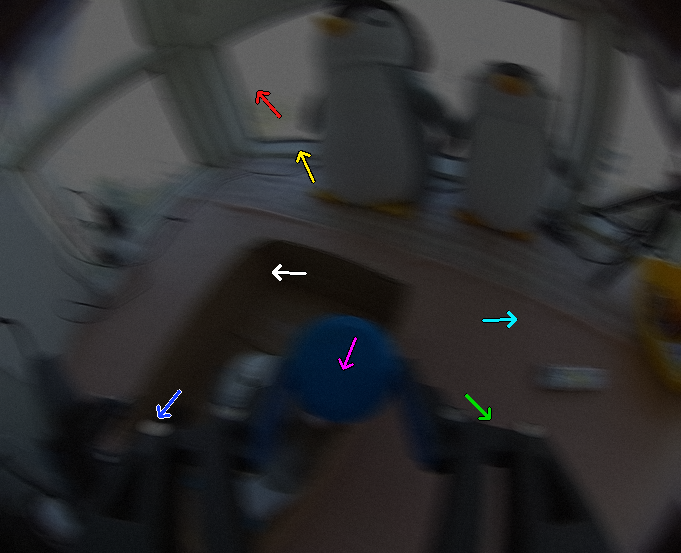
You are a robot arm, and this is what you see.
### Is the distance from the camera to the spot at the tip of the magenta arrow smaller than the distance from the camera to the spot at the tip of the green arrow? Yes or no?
yes

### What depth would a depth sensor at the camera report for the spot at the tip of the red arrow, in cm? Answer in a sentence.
Relative to the camera, the spot at the tip of the red arrow sits at a depth of 42.5 cm.

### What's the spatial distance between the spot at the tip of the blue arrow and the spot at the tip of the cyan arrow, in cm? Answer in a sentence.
From the spot at the tip of the blue arrow to the spot at the tip of the cyan arrow it is 37.0 cm.

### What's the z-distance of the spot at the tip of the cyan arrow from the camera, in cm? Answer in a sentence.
The camera sees the spot at the tip of the cyan arrow at a depth of 22.2 cm.

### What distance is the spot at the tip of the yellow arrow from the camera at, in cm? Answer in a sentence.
Relative to the camera, the spot at the tip of the yellow arrow sits at a depth of 47.6 cm.

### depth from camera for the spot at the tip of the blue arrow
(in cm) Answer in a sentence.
From the lens, the spot at the tip of the blue arrow is about 19.5 cm away.

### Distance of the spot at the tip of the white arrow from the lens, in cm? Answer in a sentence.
From the lens, the spot at the tip of the white arrow is about 28.8 cm away.

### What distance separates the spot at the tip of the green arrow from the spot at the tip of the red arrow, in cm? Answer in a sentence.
Between the spot at the tip of the green arrow and the spot at the tip of the red arrow, the distance is 67.3 cm.

